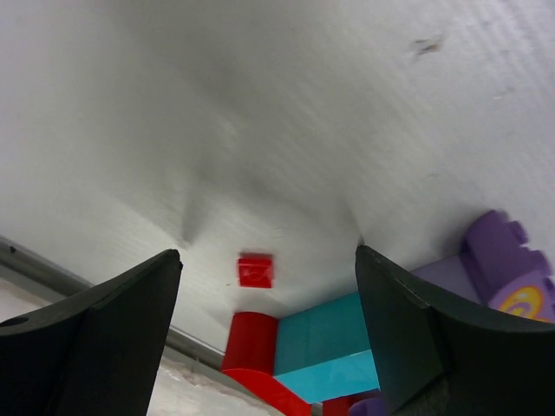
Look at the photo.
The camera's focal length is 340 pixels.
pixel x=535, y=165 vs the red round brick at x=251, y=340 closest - pixel x=535, y=165
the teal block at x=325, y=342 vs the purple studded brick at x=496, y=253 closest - the purple studded brick
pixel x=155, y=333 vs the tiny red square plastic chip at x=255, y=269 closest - pixel x=155, y=333
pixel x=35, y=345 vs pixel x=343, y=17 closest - pixel x=35, y=345
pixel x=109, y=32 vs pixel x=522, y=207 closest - pixel x=109, y=32
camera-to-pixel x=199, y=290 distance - 174 mm
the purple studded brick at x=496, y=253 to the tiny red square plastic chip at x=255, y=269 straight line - 96 mm
